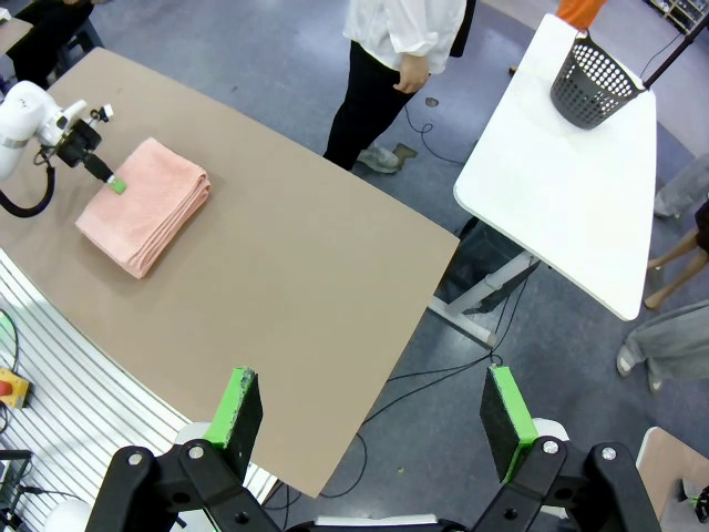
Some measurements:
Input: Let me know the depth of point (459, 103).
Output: 85.0 inches.
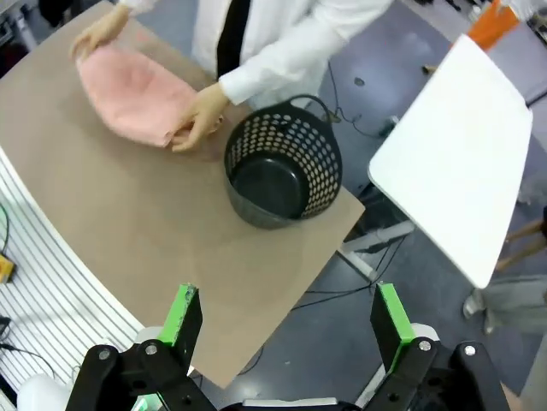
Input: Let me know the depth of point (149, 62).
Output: 28.2 inches.
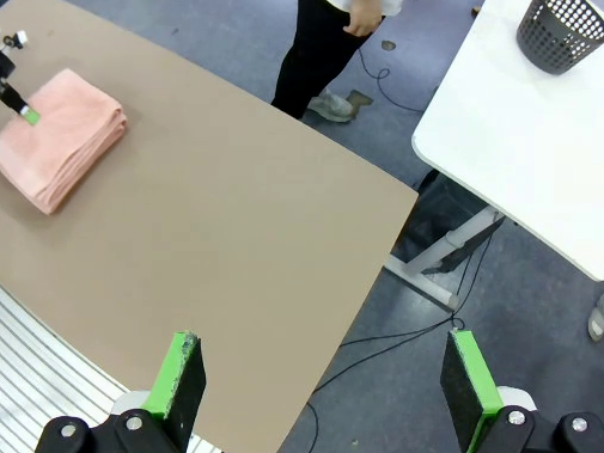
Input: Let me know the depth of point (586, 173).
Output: 37.6 inches.
